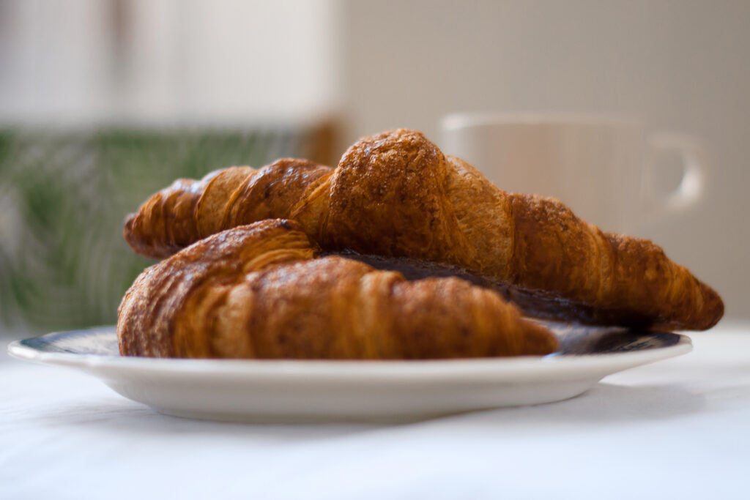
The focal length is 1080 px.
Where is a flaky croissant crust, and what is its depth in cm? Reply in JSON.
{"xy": [439, 228], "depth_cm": 33.3}
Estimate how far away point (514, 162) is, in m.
0.54
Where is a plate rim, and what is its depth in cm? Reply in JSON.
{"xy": [354, 367], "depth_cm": 26.4}
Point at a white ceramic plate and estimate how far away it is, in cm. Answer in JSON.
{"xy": [349, 376], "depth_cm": 26.3}
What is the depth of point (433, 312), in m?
0.28
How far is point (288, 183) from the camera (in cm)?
35.2
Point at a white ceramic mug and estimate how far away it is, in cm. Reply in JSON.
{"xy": [581, 163], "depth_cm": 53.3}
